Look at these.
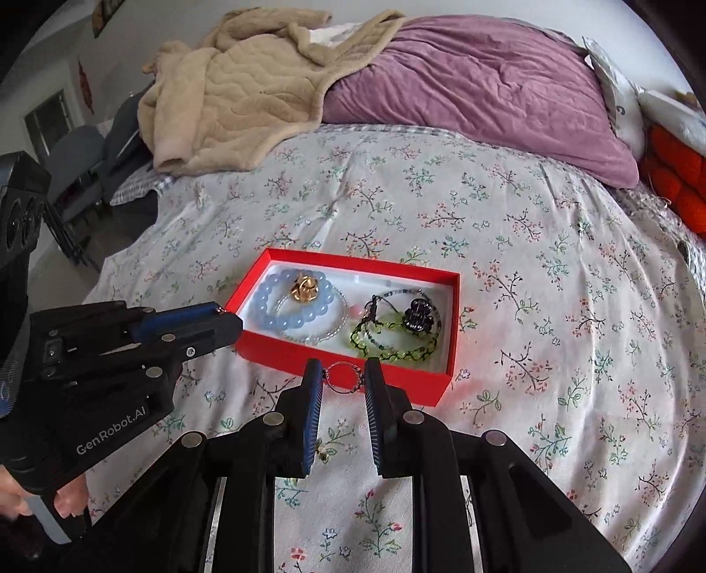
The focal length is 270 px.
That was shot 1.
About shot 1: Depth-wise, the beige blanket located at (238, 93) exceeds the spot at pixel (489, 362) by 36.8 centimeters.
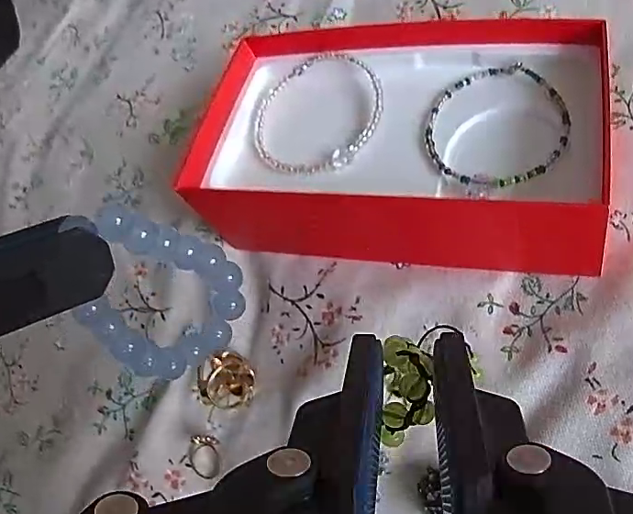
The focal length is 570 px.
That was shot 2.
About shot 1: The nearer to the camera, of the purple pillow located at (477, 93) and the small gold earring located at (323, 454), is the small gold earring.
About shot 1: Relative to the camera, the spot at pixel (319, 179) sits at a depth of 39.9 centimeters.
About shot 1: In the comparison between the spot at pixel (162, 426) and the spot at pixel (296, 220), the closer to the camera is the spot at pixel (162, 426).
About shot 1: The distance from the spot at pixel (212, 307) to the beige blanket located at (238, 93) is 76.4 centimeters.
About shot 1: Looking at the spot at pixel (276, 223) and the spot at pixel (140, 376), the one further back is the spot at pixel (276, 223).
